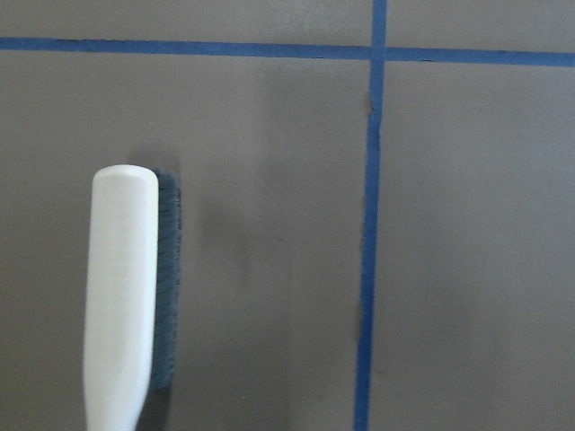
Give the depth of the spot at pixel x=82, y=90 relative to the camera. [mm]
310 millimetres.
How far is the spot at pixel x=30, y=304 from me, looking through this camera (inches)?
11.8 inches.
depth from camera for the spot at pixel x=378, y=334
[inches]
11.3 inches.
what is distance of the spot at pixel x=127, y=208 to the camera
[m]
0.257 metres.
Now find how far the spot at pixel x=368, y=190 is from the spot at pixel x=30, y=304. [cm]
25.7 centimetres.
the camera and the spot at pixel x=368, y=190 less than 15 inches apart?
Yes.
